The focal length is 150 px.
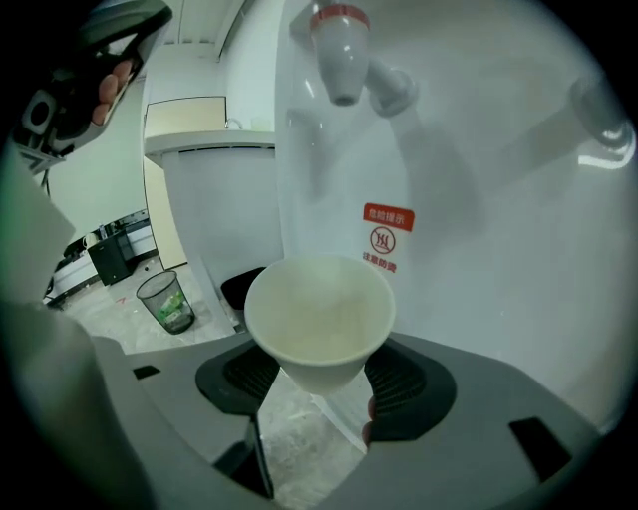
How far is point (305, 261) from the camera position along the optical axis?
0.290 feet

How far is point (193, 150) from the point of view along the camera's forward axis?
0.319m

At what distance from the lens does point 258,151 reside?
17.95 inches

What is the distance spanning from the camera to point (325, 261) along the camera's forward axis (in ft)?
0.292

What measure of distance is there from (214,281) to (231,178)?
1.287 feet

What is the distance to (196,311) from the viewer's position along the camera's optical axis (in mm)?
806

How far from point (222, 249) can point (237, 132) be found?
1.328 ft

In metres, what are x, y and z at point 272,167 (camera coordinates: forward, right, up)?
(0.513, -0.181, 0.328)

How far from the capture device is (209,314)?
805 mm

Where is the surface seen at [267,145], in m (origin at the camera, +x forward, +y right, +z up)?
(0.457, -0.189, 0.389)

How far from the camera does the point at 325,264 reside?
89 millimetres

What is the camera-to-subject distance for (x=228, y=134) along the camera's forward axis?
34.5 centimetres

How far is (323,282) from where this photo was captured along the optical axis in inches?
3.66

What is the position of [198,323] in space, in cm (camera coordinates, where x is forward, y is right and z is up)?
(73.7, -75.4, -43.0)

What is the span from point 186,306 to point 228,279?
587 mm

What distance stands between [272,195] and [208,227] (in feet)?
0.872
